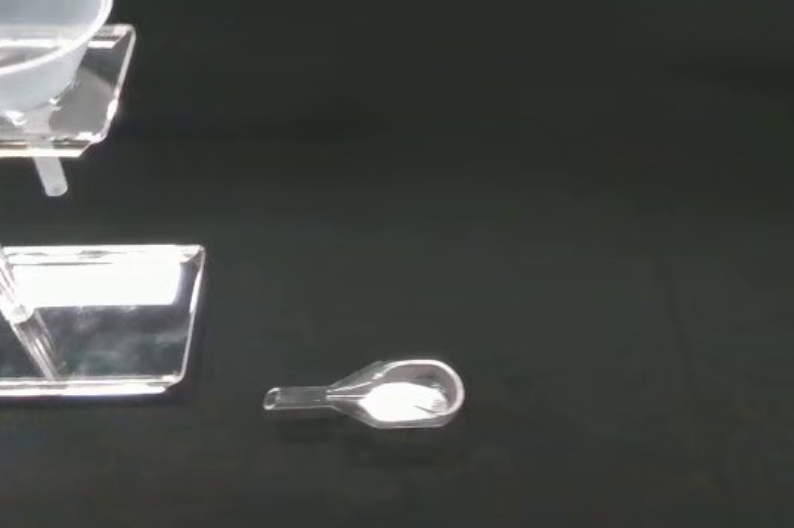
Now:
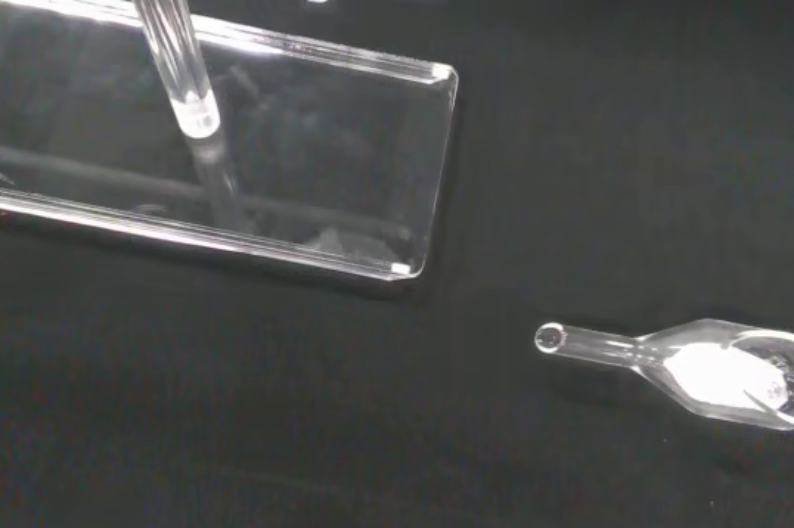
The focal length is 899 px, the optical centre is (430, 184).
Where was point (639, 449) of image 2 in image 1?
[344, 460]
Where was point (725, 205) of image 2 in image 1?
[395, 295]
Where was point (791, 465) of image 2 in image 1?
[451, 449]
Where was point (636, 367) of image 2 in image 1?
[332, 405]
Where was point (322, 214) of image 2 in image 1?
[110, 355]
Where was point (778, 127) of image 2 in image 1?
[428, 241]
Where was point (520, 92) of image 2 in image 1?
[249, 252]
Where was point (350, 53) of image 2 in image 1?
[126, 249]
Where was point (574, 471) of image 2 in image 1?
[299, 483]
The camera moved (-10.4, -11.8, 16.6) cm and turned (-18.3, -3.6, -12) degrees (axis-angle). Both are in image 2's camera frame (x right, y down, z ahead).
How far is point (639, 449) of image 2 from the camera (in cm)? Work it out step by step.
In image 1: (344, 460)
Lens distortion: small
Without the rotation = (344, 460) rotated by (18.3, 3.6, 12) degrees = (380, 149)
Parallax in y = 149 - 449 = -300 px
Pixels from centre = 149 - 184 = -35 px
Depth = (focal length * move down - pixels from centre * move ahead) / parallax = (899 * (-11.8) - (-35) * 16.6) / (-300) = (-10608.2 - (-581)) / (-300) = -10027.2 / (-300) = 33.4 cm
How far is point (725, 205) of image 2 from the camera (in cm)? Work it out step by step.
In image 1: (395, 295)
Lens distortion: small
Without the rotation = (395, 295) rotated by (18.3, 3.6, 12) degrees = (459, 3)
Parallax in x = 459 - 725 = -266 px
Pixels from centre = 459 - 430 = 29 px
Depth = (focal length * move right - pixels from centre * move ahead) / parallax = (899 * (-10.4) - 29 * 16.6) / (-266) = (-9349.6 - 481.4) / (-266) = -9831 / (-266) = 37.0 cm
